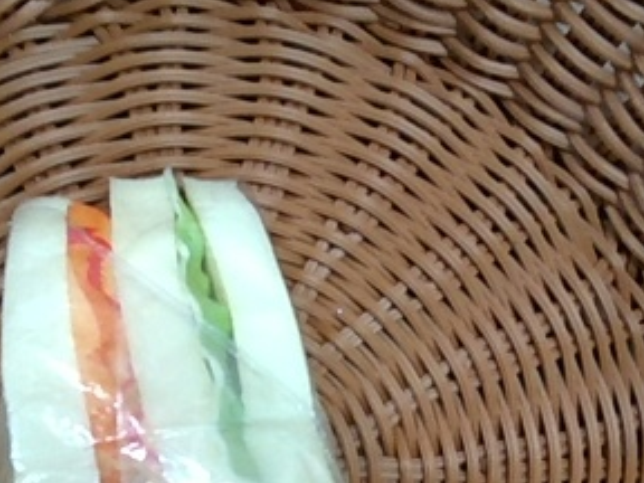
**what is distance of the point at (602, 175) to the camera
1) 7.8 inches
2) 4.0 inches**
1)

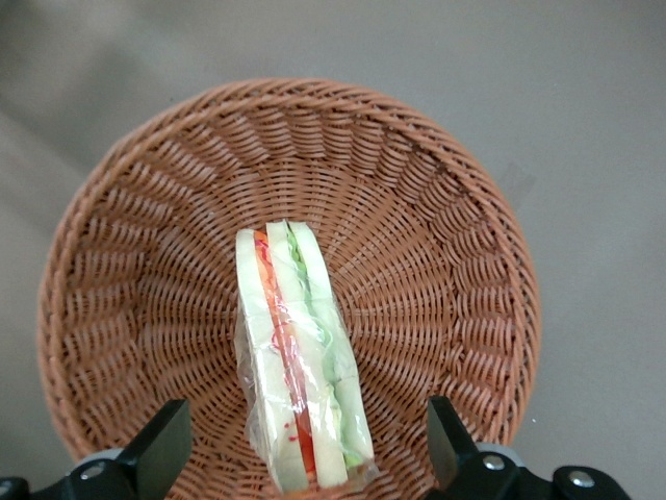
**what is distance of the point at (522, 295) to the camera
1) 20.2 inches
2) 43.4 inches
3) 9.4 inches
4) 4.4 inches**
3)

